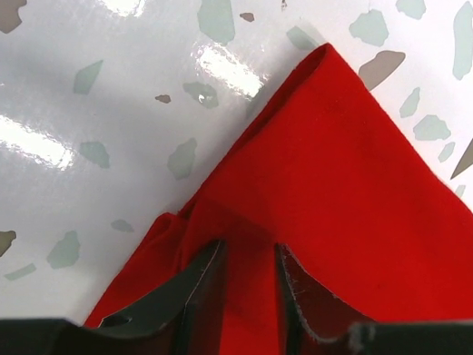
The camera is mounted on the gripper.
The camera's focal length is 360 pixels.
The red cloth located at (322, 178) is positioned to the gripper's right.
In the pointing direction, the distance still to close between the jaws and the red cloth located at (322, 178) is 28 millimeters.
